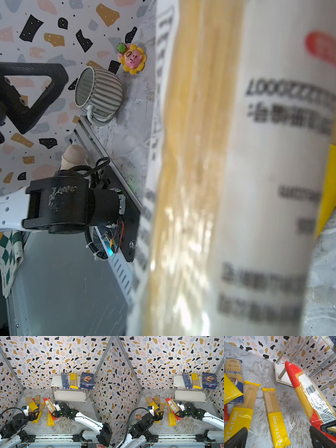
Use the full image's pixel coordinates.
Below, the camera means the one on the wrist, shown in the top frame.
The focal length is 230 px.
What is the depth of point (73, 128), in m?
0.643
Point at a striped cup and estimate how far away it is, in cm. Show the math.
Position in the image: (97, 90)
Edge pixels: (87, 116), (110, 72)
Apparent size = sqrt((110 - 87)^2 + (116 - 72)^2) = 50 px
Physical size ≈ 10.1 cm
Distance = focal length * physical size / apparent size = 230 * 10.1 / 50 = 46.5 cm
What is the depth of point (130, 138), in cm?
47.8
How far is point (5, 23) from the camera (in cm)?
46.3
